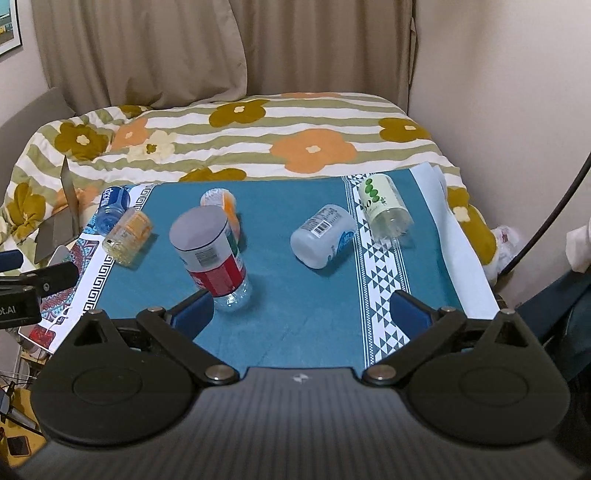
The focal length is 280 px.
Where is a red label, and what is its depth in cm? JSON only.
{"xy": [224, 279], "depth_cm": 28.5}
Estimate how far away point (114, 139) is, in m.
1.124
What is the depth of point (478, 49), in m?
0.660
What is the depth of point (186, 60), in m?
1.170
